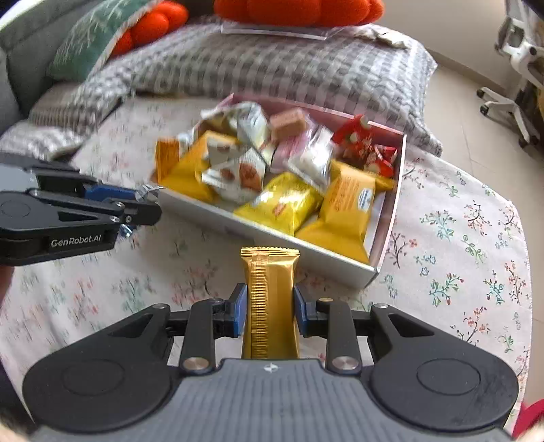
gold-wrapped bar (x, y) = 271,299
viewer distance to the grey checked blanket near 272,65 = 35 cm
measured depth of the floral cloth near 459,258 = 23 cm
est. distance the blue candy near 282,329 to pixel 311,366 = Not in view
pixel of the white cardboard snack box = 272,235
